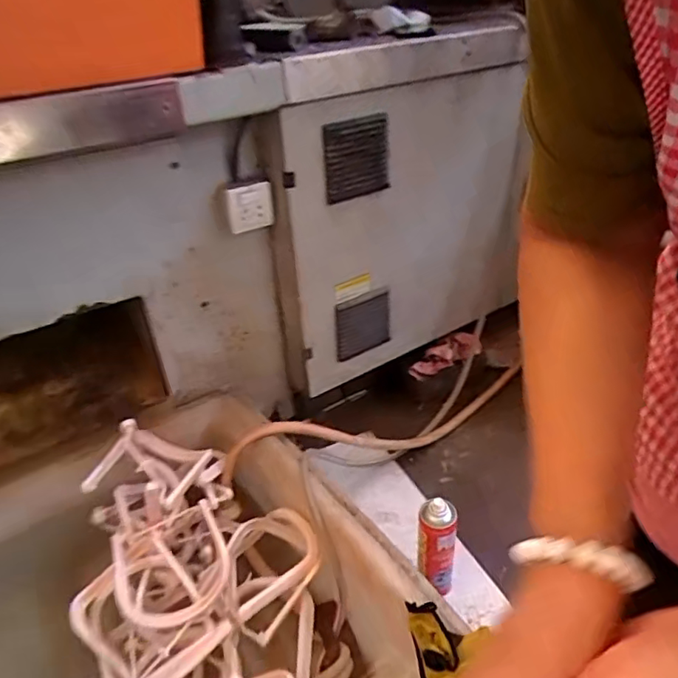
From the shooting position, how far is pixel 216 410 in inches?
48.44

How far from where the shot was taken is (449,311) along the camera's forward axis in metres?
1.509

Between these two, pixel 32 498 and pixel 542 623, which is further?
pixel 32 498

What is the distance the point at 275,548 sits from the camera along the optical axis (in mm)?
1110

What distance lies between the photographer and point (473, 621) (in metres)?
0.987

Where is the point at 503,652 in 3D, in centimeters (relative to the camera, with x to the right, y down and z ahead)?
(8.1, 15.4, 27.2)

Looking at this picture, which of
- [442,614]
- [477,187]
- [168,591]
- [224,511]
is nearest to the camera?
[442,614]

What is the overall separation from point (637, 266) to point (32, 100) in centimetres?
81.5

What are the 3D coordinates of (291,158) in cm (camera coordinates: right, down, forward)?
(-9.2, -34.9, 107.1)

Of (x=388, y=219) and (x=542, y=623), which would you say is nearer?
(x=542, y=623)

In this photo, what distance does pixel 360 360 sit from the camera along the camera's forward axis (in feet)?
4.511

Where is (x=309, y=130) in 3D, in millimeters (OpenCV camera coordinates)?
(-58, -405, 1077)

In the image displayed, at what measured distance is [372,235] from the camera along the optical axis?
1.273 m

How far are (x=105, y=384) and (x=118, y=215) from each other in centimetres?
35.8

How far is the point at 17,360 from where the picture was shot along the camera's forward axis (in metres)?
1.146

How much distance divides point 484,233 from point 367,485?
700 millimetres

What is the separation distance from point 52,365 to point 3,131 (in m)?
0.551

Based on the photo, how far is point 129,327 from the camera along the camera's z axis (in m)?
1.168

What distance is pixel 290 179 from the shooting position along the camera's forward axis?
107.9 cm

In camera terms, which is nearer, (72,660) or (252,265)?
(72,660)

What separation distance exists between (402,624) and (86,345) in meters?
0.842

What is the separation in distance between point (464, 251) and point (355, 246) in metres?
0.337

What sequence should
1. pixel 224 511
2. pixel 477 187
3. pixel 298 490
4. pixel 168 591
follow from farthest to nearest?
pixel 477 187 > pixel 298 490 > pixel 224 511 > pixel 168 591
